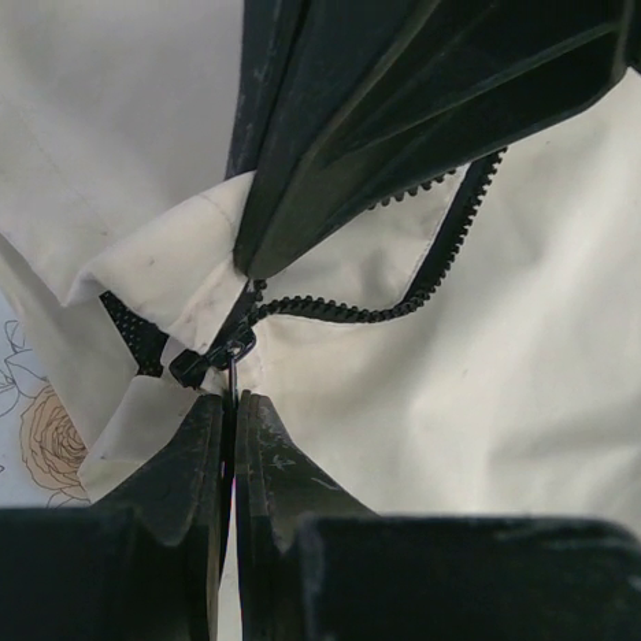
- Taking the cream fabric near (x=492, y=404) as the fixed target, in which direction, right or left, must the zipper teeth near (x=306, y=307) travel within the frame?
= right
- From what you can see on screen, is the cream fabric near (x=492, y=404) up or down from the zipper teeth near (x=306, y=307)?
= down
